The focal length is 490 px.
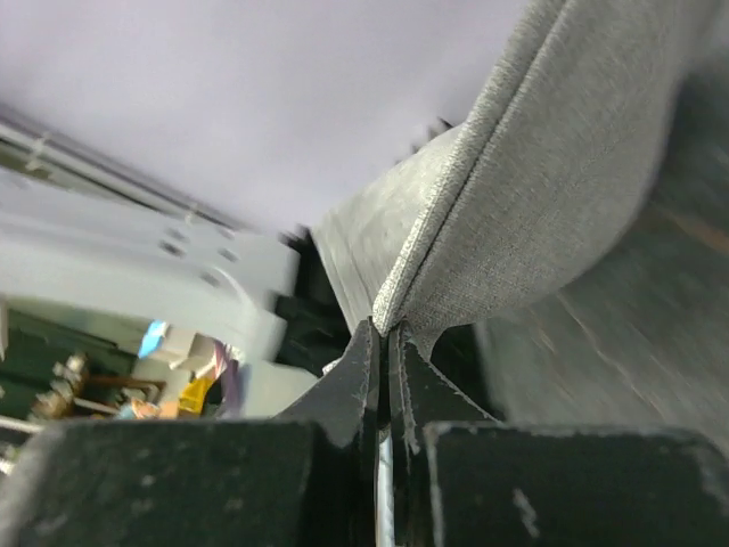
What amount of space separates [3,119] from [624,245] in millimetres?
621

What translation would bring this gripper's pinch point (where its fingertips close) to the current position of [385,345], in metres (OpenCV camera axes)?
(-0.002, 0.000, -0.029)

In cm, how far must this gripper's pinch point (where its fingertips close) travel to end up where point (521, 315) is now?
21.0

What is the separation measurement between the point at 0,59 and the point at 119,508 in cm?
62.3

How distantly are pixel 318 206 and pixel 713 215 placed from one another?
477 millimetres

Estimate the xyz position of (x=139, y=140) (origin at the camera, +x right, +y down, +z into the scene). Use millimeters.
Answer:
(-255, -151, 572)

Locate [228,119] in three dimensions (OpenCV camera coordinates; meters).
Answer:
(-0.150, -0.171, 0.555)

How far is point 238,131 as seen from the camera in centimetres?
56.6

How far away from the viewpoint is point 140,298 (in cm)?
28.0

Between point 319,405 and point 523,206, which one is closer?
point 319,405

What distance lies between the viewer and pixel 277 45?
1.621ft

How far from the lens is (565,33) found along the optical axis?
11.8 centimetres

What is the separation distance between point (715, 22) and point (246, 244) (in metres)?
0.32

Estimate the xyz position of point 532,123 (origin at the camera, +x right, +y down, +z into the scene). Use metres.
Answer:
(0.044, -0.039, 0.127)

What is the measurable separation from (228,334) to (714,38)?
0.34 m

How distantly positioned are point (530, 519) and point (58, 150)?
0.67 meters

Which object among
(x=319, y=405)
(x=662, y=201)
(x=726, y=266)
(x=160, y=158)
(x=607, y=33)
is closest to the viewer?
(x=319, y=405)

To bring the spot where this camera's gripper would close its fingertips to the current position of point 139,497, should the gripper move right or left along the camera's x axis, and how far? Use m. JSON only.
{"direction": "left", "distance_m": 0.021}

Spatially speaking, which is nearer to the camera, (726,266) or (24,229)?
(726,266)

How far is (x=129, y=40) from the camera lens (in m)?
0.49

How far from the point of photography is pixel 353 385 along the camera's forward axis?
93 millimetres

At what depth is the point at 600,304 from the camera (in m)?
0.28

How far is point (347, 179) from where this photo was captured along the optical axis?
0.62 metres

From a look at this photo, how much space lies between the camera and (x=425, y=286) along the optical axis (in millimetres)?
142

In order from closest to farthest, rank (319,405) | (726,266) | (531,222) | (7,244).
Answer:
(319,405) < (531,222) < (726,266) < (7,244)

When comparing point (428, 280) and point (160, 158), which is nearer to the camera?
point (428, 280)

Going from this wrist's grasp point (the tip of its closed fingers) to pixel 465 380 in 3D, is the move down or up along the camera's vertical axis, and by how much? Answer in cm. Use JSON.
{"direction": "down", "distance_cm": 6.0}
